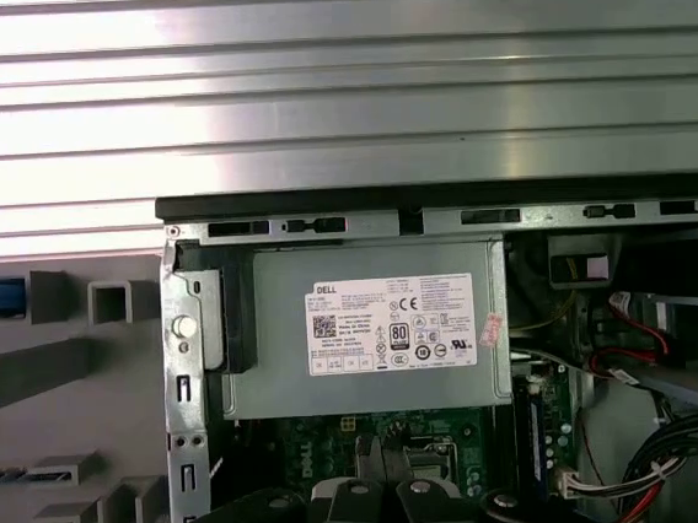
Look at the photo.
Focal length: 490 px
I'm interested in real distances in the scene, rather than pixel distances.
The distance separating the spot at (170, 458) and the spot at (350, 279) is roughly 10.9 centimeters.
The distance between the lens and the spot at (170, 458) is 20.4 centimeters.
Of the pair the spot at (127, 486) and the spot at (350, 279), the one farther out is the spot at (127, 486).
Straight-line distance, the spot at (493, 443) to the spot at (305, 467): 14.0 centimeters.
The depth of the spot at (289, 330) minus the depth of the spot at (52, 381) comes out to -10.4 centimeters.
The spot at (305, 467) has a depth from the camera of 35.7 centimeters.
